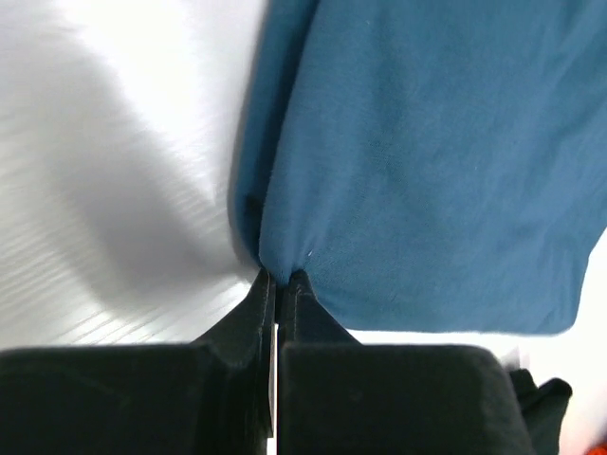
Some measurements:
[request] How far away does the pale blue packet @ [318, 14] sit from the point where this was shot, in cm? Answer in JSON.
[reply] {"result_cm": null}
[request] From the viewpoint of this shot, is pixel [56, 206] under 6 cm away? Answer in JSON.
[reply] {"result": false}
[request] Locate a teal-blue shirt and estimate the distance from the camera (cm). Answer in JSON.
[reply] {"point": [427, 161], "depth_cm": 17.0}
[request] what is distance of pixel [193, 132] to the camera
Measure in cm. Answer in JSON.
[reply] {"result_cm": 12.6}
